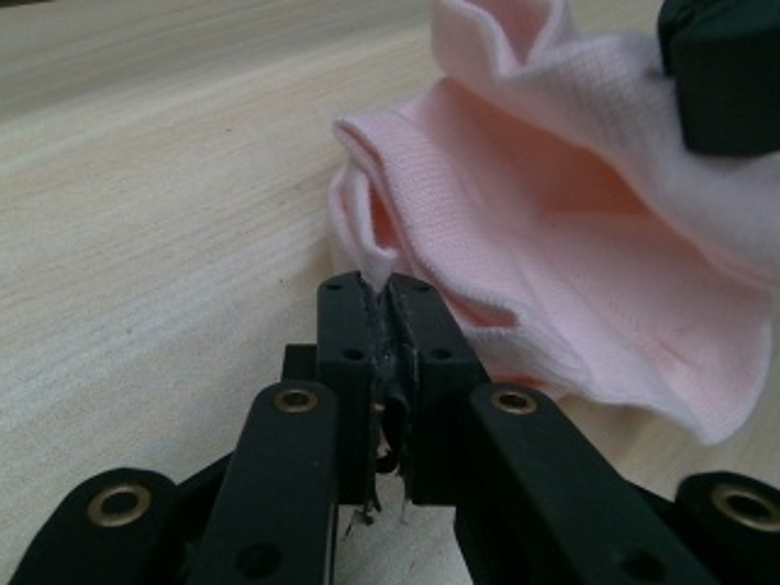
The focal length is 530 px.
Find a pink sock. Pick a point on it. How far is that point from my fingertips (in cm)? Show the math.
Where the fingertips would meet: at (371, 327), depth: about 11.4 cm
Pink sock: at (542, 281), depth: about 10.2 cm
Ahead = object depth - fingertip depth = 10.2 - 11.4 = -1.2 cm
Right of the fingertips: about 3.2 cm
Down from the fingertips: about -1.0 cm
Straight-line distance = sqrt(ahead^2 + right^2 + down^2) = sqrt((-1.2)^2 + 3.2^2 + (-1.0)^2) = 3.6 cm
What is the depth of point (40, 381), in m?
0.10
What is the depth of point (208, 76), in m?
0.15
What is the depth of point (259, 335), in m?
0.11
